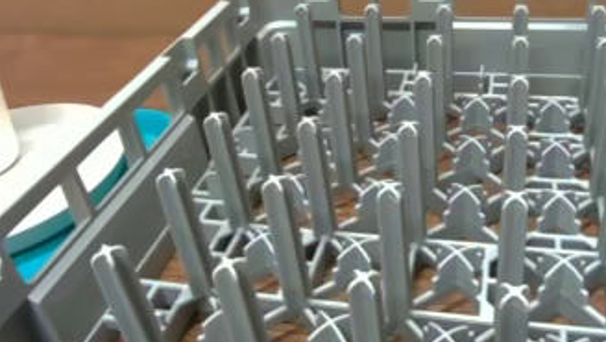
What's the depth to the point at [505, 226]? Roughly is fine.
Answer: 30 cm
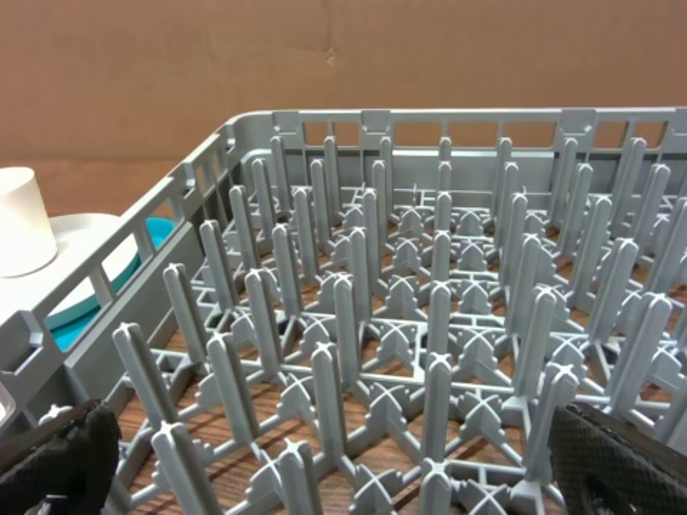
What's the depth to the point at [319, 133]? Roughly is fine.
Answer: 50 cm
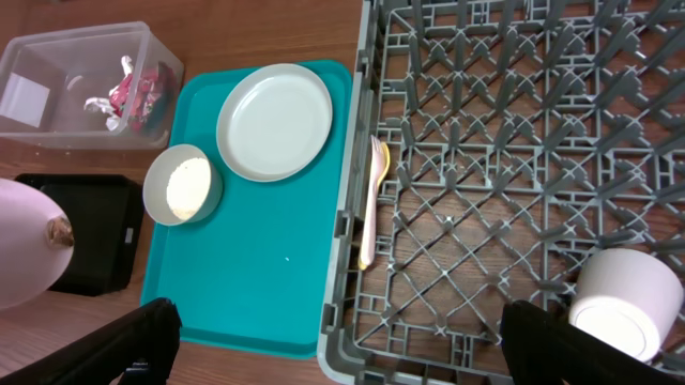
What's the depth to the point at [604, 67]? Roughly is fine.
Answer: 40 cm
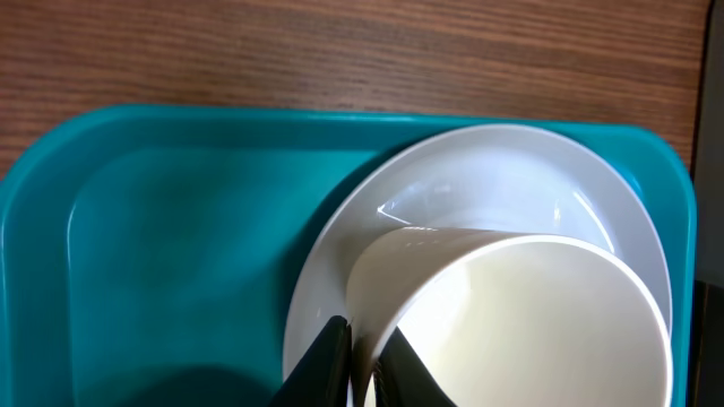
What's the depth to the point at [166, 152]? Roughly is fine.
Answer: 14 cm
